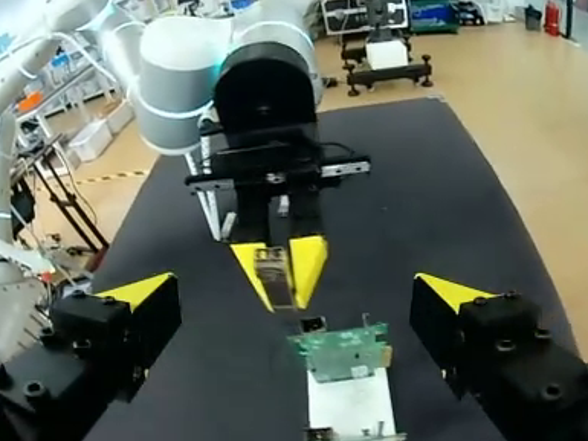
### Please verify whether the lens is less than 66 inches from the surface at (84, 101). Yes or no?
no

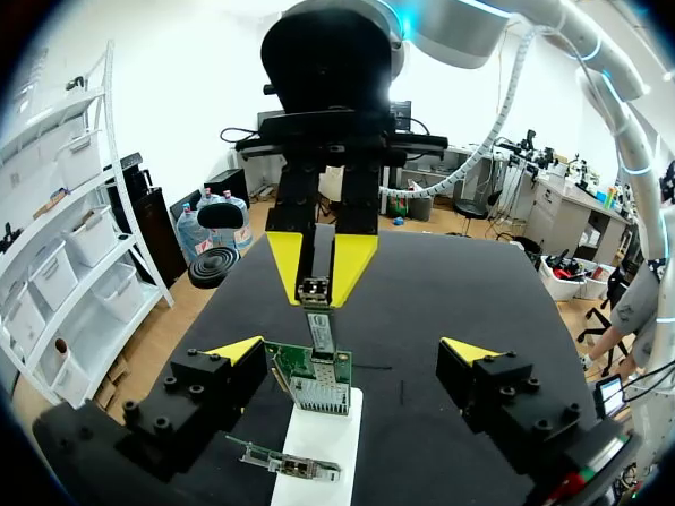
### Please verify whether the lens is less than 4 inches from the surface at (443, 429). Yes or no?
no

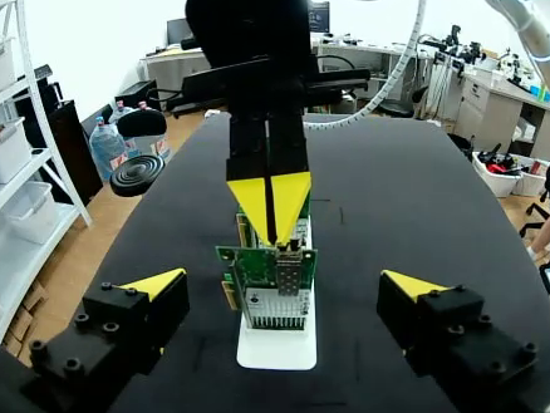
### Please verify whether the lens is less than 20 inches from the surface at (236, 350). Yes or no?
yes

